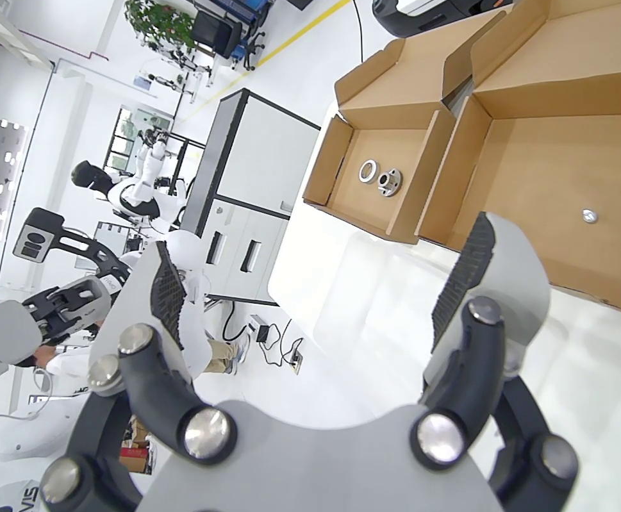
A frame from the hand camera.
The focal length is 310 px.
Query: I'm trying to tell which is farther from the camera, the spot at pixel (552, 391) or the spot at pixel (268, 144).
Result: the spot at pixel (268, 144)
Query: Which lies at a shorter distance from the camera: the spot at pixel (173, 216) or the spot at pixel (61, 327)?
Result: the spot at pixel (61, 327)
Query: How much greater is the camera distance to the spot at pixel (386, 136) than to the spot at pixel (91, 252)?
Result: ~20.6 cm
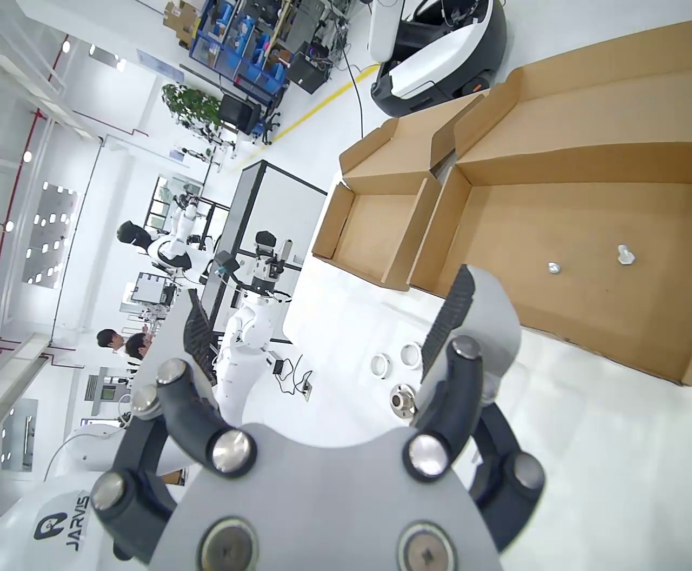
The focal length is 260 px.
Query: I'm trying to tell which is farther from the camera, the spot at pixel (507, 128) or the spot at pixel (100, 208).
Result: the spot at pixel (100, 208)
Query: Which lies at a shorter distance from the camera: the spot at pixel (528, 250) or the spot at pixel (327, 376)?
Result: the spot at pixel (528, 250)
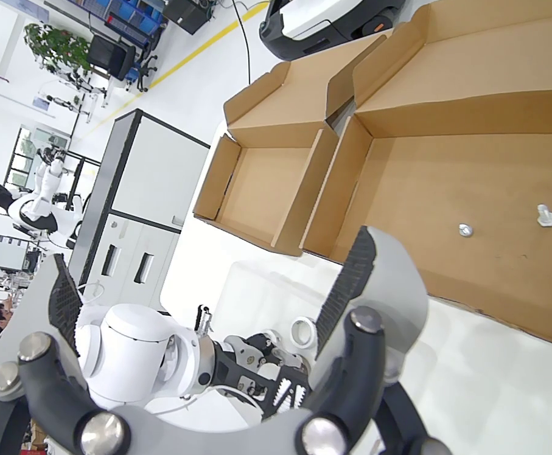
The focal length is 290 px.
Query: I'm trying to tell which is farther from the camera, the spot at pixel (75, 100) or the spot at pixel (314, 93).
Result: the spot at pixel (75, 100)
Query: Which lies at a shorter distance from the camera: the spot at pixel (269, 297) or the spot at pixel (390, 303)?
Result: the spot at pixel (390, 303)
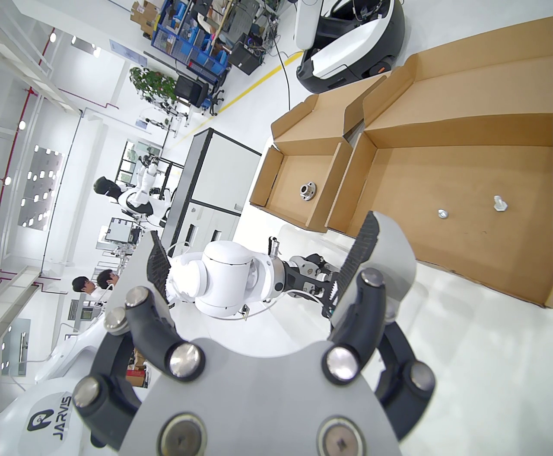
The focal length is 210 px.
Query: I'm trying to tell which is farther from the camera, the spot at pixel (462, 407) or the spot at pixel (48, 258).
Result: the spot at pixel (48, 258)
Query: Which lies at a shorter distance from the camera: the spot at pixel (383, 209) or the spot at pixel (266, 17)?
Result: the spot at pixel (383, 209)
